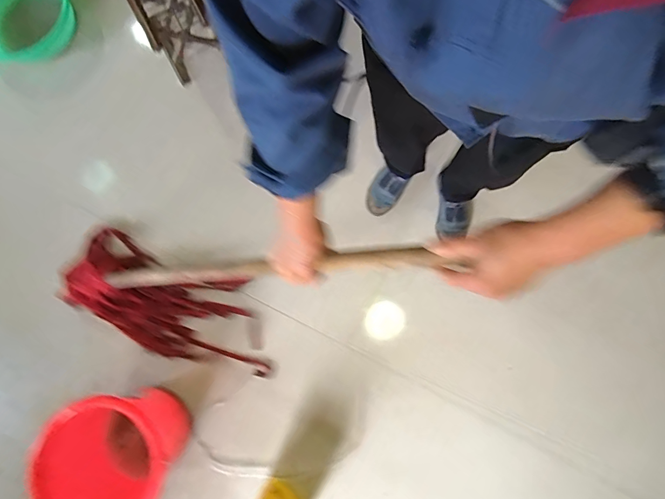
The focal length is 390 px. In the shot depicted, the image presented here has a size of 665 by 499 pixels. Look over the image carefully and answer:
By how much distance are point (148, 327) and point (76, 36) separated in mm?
1014

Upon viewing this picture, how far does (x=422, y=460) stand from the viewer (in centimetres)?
117.7

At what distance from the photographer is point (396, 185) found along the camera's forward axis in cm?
117.9

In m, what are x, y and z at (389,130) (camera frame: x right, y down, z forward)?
(0.111, -0.232, 0.751)

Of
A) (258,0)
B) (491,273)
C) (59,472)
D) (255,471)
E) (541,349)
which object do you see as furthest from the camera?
(541,349)

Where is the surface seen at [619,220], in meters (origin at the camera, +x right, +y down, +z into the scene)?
(0.252, -0.026, 0.342)

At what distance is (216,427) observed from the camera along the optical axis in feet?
3.84

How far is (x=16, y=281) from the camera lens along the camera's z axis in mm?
1369

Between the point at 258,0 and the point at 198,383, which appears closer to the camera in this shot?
the point at 258,0

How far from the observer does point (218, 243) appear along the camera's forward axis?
116.3cm

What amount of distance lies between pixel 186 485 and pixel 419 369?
29.19 inches

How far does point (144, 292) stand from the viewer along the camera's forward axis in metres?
1.14

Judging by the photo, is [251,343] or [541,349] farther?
[541,349]

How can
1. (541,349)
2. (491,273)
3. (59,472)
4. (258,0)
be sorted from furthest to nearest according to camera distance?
(541,349) → (59,472) → (491,273) → (258,0)

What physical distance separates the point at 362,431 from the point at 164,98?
1.39m

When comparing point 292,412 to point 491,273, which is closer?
point 491,273

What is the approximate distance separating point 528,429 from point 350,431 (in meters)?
0.54

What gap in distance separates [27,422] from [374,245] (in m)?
1.17

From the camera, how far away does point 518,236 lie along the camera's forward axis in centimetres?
40.0

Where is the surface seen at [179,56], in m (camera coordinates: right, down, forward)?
(-0.502, -0.638, 1.259)

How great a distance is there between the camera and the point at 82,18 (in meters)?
1.30

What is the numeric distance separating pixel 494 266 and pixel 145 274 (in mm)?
820

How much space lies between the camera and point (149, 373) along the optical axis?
3.940 feet
